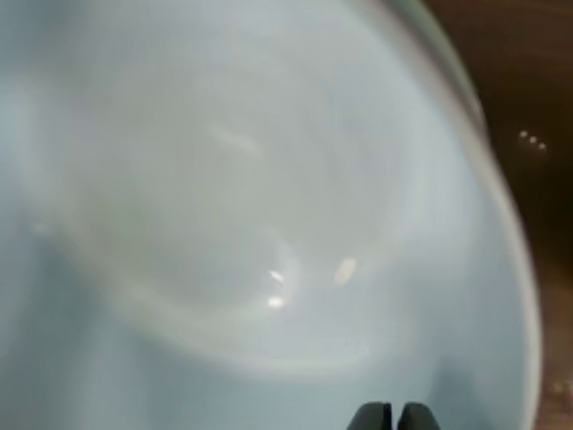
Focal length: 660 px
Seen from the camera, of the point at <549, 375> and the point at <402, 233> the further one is the point at <549, 375>.
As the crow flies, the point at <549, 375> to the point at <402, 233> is 0.073m.
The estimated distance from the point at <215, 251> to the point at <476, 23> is 0.083m.
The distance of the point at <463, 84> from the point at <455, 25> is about 0.014m.
